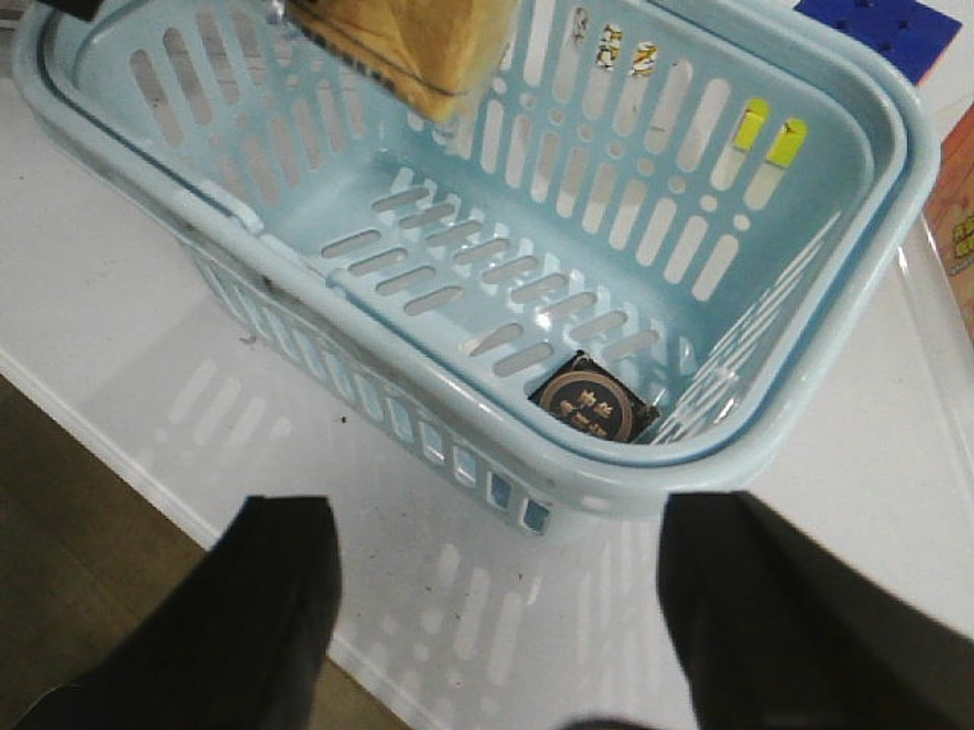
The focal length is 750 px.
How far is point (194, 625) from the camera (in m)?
0.085
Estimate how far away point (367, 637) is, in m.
0.361
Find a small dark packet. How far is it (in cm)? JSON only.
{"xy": [583, 394], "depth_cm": 39.1}
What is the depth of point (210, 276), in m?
0.383
